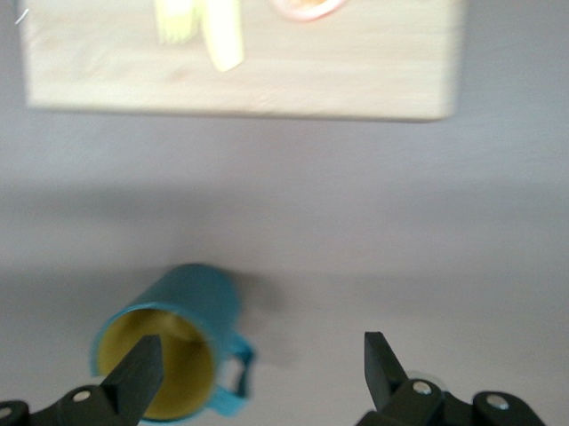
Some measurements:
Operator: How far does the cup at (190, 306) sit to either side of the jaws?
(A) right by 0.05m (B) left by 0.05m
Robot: (B)
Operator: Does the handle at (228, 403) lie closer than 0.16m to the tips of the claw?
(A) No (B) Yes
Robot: (B)
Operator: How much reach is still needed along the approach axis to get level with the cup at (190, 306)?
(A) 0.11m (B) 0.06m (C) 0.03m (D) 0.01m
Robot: (B)
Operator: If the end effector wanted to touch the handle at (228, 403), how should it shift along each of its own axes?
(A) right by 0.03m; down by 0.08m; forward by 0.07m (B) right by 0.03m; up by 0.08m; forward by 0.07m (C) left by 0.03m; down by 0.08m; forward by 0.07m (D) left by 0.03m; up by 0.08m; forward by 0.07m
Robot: (C)
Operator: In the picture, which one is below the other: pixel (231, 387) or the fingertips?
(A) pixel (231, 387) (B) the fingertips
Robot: (A)
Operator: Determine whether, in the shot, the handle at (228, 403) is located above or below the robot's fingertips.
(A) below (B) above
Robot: (A)
